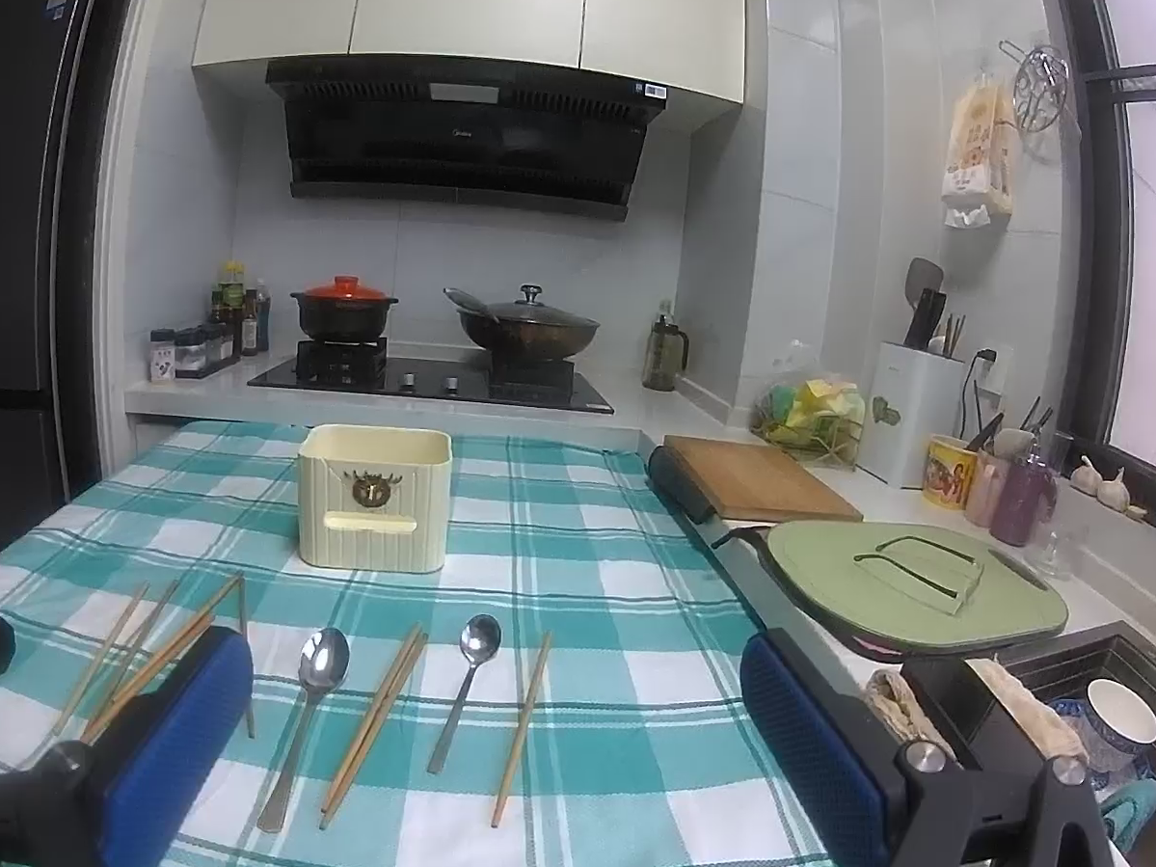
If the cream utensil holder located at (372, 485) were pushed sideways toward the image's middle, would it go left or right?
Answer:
right
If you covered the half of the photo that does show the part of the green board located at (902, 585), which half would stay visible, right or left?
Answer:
left
